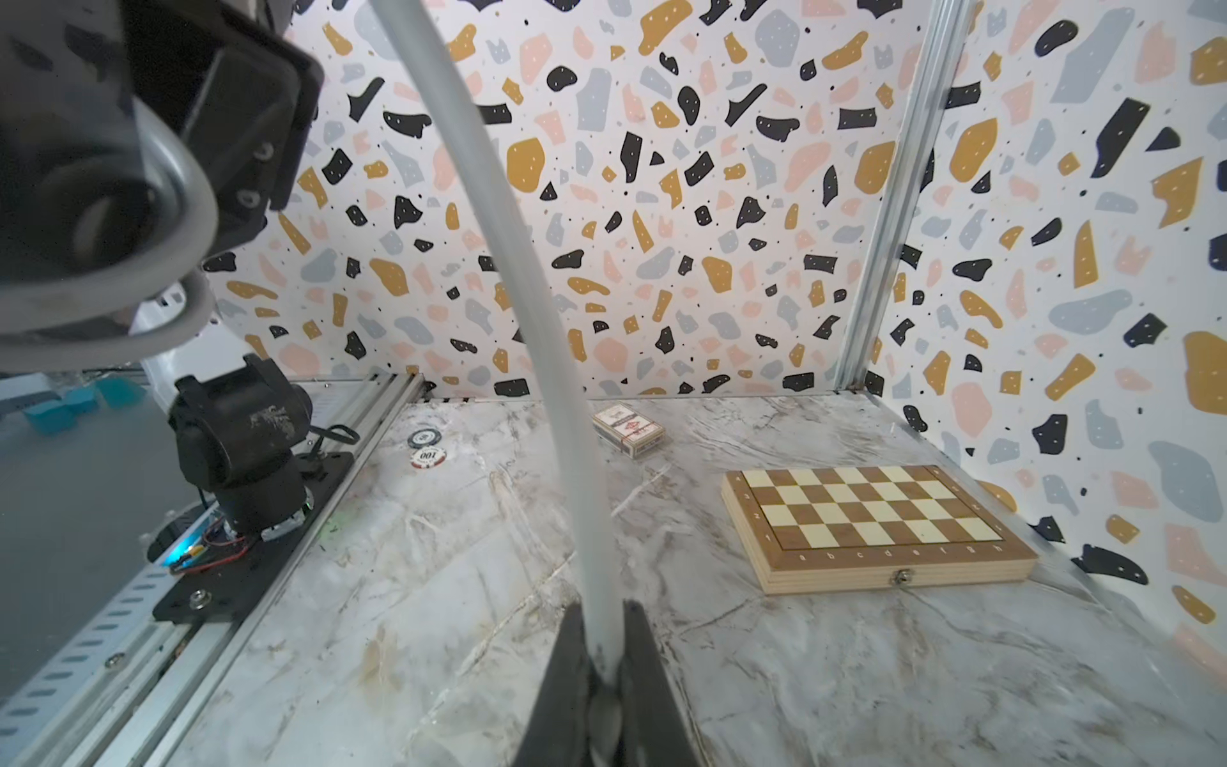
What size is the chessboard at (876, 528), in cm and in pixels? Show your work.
Real span ≈ 24.6 cm
Endpoints: (738, 532), (1003, 525)
Apparent span = sqrt((1003 - 738)^2 + (532 - 525)^2) = 265 px
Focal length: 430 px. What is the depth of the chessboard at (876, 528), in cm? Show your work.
Distance = focal length * real span / apparent span = 430 * 24.6 / 265 = 39.9 cm
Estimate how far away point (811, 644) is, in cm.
32.9
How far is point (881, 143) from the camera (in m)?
0.603
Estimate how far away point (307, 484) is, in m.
0.460
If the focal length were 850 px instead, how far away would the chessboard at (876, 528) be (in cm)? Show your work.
Distance = focal length * real span / apparent span = 850 * 24.6 / 265 = 78.9 cm
